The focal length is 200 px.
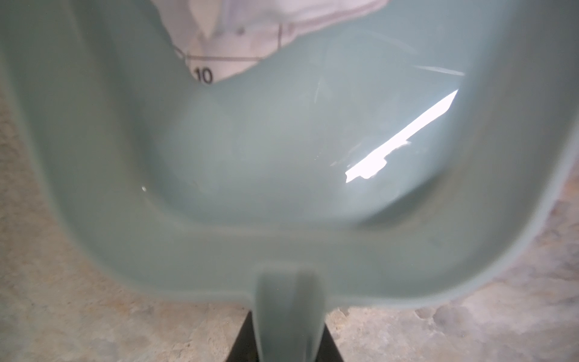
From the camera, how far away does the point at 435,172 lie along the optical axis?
6.9 centimetres

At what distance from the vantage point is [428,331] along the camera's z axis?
10.0cm

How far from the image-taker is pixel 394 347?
0.343ft

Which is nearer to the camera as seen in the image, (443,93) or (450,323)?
(443,93)

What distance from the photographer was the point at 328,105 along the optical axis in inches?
2.44

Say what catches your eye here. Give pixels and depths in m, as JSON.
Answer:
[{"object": "dustpan", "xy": [282, 150], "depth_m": 0.069}]

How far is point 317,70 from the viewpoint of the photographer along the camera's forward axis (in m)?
0.058

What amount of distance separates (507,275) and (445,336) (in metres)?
0.040

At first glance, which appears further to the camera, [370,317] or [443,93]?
[370,317]

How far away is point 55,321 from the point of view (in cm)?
9.9

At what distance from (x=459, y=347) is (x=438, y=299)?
0.147 ft

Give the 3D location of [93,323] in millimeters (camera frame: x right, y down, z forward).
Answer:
(-92, 61, 99)

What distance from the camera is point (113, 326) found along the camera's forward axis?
100 millimetres

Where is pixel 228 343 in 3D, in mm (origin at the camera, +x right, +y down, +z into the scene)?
(-27, 73, 104)

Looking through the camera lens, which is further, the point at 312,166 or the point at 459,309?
the point at 459,309

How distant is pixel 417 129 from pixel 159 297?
0.117m

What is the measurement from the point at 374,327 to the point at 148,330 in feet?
0.367

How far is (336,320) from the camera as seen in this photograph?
0.097 meters
